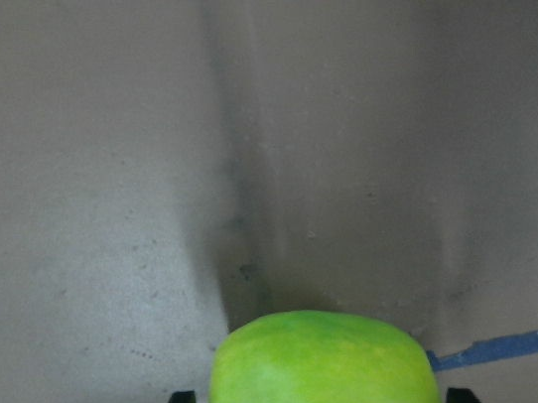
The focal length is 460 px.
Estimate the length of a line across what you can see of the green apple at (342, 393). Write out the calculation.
Physical size ≈ 6.7 cm
Edge pixels: (210, 393), (438, 393)
Size in the image = 438 - 210 = 228 px
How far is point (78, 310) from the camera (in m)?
0.174
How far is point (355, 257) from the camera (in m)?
0.173
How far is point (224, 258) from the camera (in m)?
0.171
